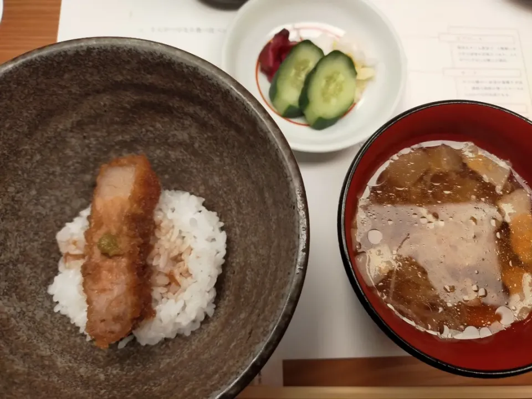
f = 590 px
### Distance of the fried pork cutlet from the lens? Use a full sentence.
The fried pork cutlet sits 289 mm from the camera.

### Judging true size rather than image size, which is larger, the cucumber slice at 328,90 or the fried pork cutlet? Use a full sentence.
For the cucumber slice at 328,90 versus the fried pork cutlet, the larger object is the fried pork cutlet.

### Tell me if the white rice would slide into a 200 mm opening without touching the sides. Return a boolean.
true

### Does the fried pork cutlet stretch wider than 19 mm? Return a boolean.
true

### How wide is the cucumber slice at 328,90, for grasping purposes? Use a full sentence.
To fit around the cucumber slice at 328,90, the fingers should spread 32 mm.

